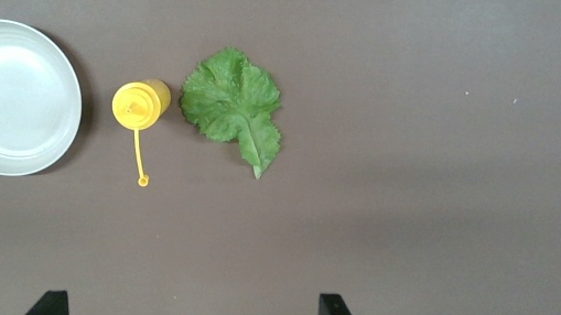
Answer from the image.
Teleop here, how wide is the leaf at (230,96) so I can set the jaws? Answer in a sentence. To fit around the leaf at (230,96), the fingers should spread 13.9 cm.
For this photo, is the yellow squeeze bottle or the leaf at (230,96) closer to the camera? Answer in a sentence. Comparing the yellow squeeze bottle and the leaf at (230,96), the smaller distance from the camera belongs to the yellow squeeze bottle.
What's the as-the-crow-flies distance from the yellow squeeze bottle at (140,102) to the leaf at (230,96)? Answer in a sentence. The estimated distance from the leaf at (230,96) to the yellow squeeze bottle at (140,102) is 16.4 cm.
